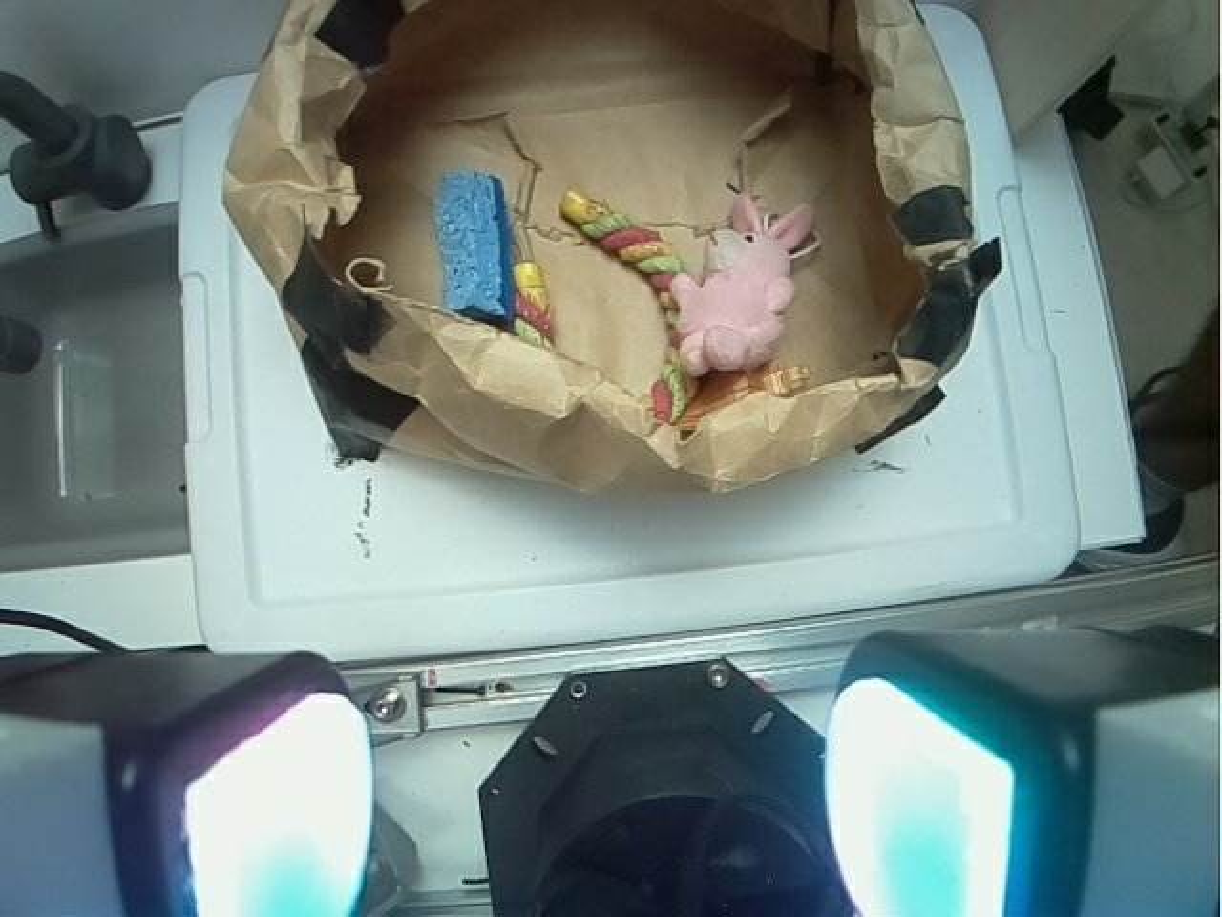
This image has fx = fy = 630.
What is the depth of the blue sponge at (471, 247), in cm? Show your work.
Real span ≈ 3.0 cm
Opposite edges: (442, 250), (510, 245)
Apparent span = √((510 − 442)² + (250 − 245)²) = 68 px
Distance = focal length × real span / apparent span = 630 × 3.0 / 68 = 27.8 cm
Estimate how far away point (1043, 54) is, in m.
0.258
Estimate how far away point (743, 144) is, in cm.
29.2
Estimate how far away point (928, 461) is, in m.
0.287
